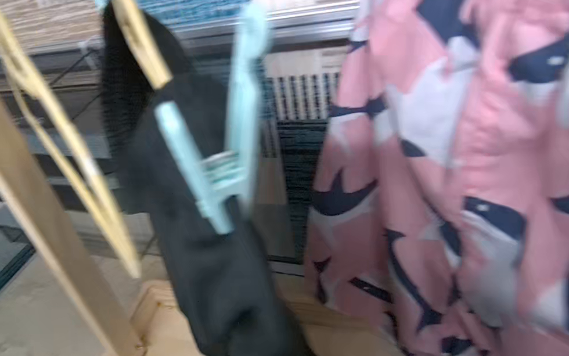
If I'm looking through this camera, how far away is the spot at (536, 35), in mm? 204 mm
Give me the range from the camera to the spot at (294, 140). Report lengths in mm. 592 mm
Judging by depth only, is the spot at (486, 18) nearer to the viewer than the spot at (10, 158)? yes
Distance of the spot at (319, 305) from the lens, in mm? 563 mm
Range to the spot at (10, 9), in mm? 583 mm
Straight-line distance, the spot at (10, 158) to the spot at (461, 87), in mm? 394 mm
